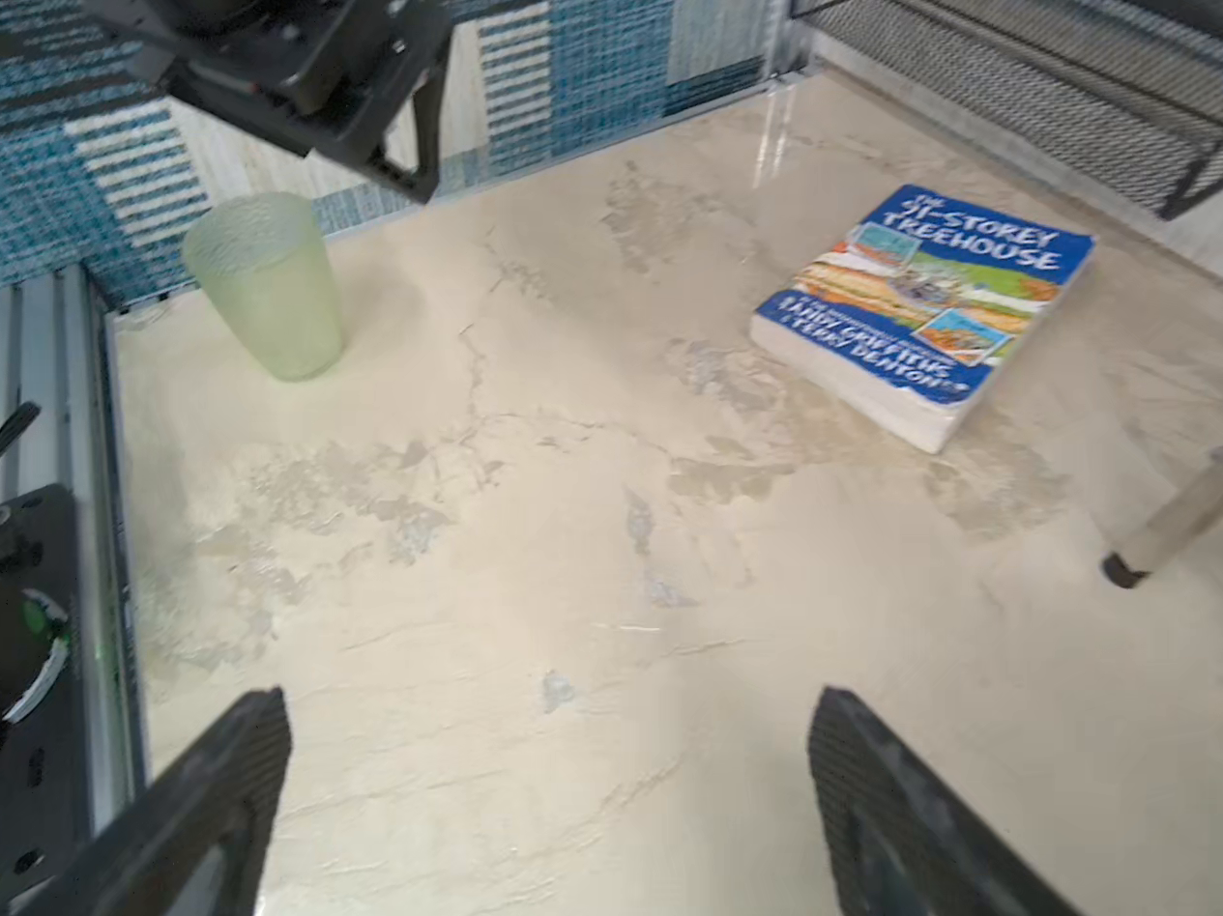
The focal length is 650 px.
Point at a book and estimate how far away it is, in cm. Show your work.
Position in the image: (903, 318)
Edges: (850, 232), (1008, 357)
Apparent size = sqrt((1008 - 850)^2 + (357 - 232)^2) = 201 px
Real size ≈ 13.2 cm
Distance from the camera = focal length * real size / apparent size = 650 * 13.2 / 201 = 42.7 cm
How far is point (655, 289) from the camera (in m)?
0.480
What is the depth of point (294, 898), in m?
0.262
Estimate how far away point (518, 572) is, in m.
0.346
